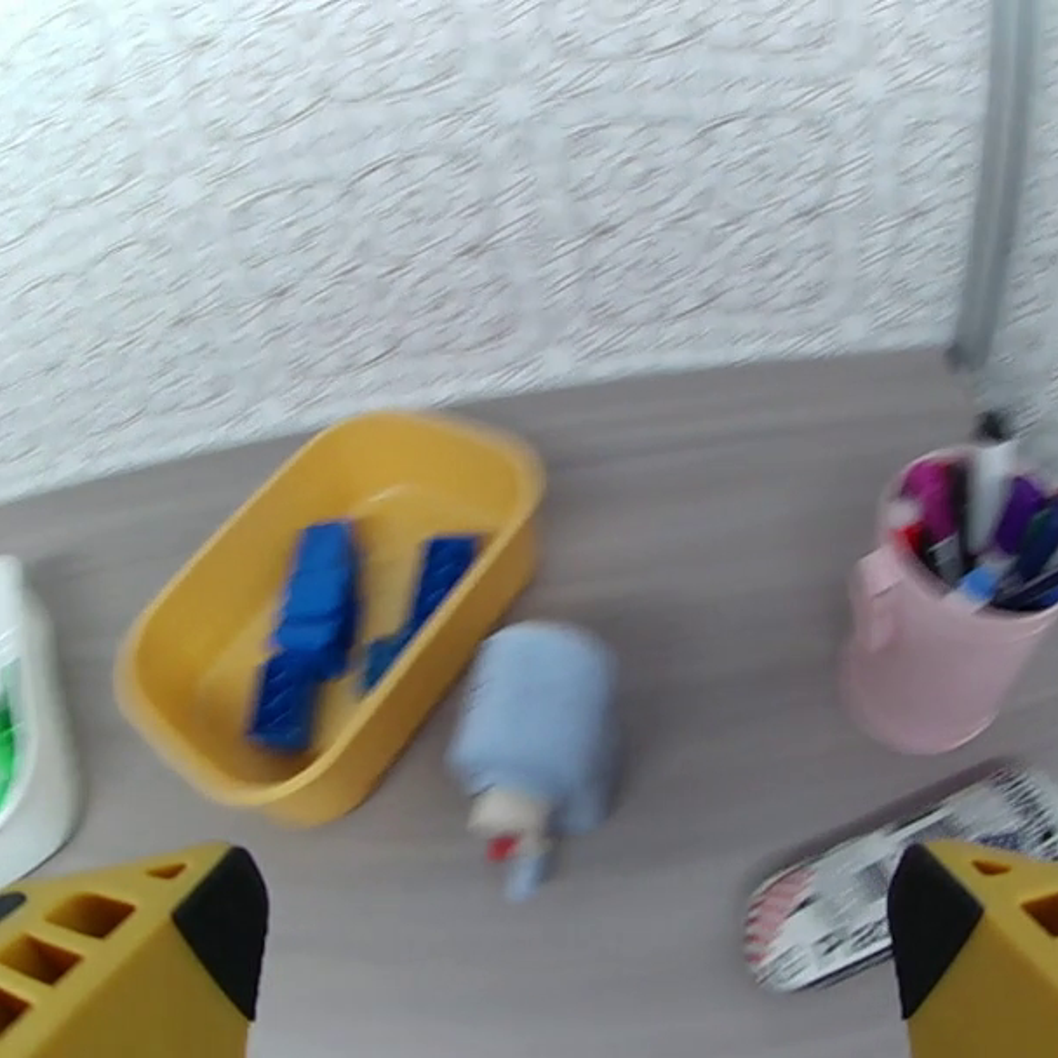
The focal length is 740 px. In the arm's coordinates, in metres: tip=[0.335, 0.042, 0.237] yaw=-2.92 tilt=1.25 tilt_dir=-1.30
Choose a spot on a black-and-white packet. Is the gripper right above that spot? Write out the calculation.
Black-and-white packet: pixel (851, 900)
Going straight down, the gripper lands at: (672, 1027)
Gap right in the image ≈ 0.075 m
Gap up in the image ≈ 0.043 m
Image right, in the arm's axes = (cos(yaw), sin(yaw)) = (cos(-2.92), sin(-2.92)) = (-0.976, -0.220)
Image up, in the arm's axes = (-sin(yaw), cos(yaw)) = (0.220, -0.976)
Move = gap right · image right + gap up · image up = 0.075 · (-0.976, -0.220) + 0.043 · (0.220, -0.976) = (-0.064, -0.058) m
New position = tip + move = (0.335, 0.042) + (-0.064, -0.058) = (0.271, -0.016) m
Length of the move = √((-0.064)² + (-0.058)²) = 0.086 m
Lined up (within 0.02 m)? 0.086 ≥ 0.02, so no
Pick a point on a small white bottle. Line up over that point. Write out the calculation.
Small white bottle: pixel (535, 729)
Going straight down, the gripper lands at: (672, 1027)
Gap right in the image ≈ -0.042 m
Gap up in the image ≈ 0.105 m
Image right, in the arm's axes = (cos(yaw), sin(yaw)) = (cos(-2.92), sin(-2.92)) = (-0.976, -0.220)
Image up, in the arm's axes = (-sin(yaw), cos(yaw)) = (0.220, -0.976)
Move = gap right · image right + gap up · image up = -0.042 · (-0.976, -0.220) + 0.105 · (0.220, -0.976) = (0.064, -0.093) m
New position = tip + move = (0.335, 0.042) + (0.064, -0.093) = (0.399, -0.051) m
Length of the move = √(0.064² + (-0.093)²) = 0.113 m
Already lined up (within 0.02 m)? 0.113 ≥ 0.02, so no
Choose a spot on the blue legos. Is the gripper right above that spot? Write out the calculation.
Blue legos: pixel (315, 609)
Going straight down, the gripper lands at: (672, 1027)
Gap right in the image ≈ -0.176 m
Gap up in the image ≈ 0.204 m
Image right, in the arm's axes = (cos(yaw), sin(yaw)) = (cos(-2.92), sin(-2.92)) = (-0.976, -0.220)
Image up, in the arm's axes = (-sin(yaw), cos(yaw)) = (0.220, -0.976)
Move = gap right · image right + gap up · image up = -0.176 · (-0.976, -0.220) + 0.204 · (0.220, -0.976) = (0.217, -0.160) m
New position = tip + move = (0.335, 0.042) + (0.217, -0.160) = (0.552, -0.118) m
Length of the move = √(0.217² + (-0.160)²) = 0.270 m
Lined up (within 0.02 m)? 0.270 ≥ 0.02, so no
